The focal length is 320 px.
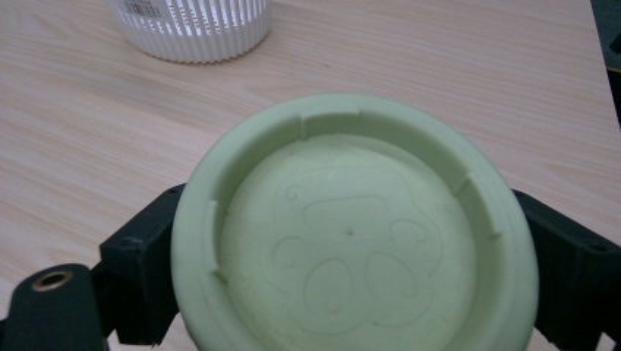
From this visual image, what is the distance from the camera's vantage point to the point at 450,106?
0.270 metres

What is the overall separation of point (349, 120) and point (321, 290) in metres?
0.042

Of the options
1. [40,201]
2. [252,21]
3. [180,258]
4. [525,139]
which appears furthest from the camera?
[252,21]

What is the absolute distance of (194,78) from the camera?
0.283 meters

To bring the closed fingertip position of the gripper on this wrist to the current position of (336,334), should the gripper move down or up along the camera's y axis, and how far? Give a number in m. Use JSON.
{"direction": "down", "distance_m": 0.025}

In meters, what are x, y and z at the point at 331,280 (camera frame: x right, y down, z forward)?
(0.005, 0.022, 0.068)

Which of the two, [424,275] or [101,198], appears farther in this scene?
[101,198]

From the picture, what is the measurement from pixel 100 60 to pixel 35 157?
0.114 metres

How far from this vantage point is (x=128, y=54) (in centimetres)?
29.9

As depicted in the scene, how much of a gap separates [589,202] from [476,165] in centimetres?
21.3

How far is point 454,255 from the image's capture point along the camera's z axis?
0.230 ft

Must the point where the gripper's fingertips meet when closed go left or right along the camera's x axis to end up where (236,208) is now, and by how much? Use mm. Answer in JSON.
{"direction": "left", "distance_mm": 26}

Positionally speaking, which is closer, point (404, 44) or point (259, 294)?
point (259, 294)

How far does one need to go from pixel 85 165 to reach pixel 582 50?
0.462m

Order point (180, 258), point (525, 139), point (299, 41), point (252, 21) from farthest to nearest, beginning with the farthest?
point (299, 41), point (252, 21), point (525, 139), point (180, 258)

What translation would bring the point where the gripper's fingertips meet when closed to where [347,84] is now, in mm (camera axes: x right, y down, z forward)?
(25, -88, 171)

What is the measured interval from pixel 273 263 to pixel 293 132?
0.033m

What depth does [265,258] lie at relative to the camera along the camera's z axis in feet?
0.228

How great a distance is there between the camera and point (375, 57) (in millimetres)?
306

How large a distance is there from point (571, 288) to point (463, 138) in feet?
0.123

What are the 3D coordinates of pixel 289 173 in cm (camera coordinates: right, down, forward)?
(-0.5, 0.0, 7.9)

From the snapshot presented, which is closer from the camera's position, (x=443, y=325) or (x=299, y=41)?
(x=443, y=325)

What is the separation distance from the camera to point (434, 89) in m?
0.281

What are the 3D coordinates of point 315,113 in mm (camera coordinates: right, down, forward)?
(1, -15, 80)

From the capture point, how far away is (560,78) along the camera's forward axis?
294 mm

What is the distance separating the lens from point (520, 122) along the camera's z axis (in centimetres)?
26.1

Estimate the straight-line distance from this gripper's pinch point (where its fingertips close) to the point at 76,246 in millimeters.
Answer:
174
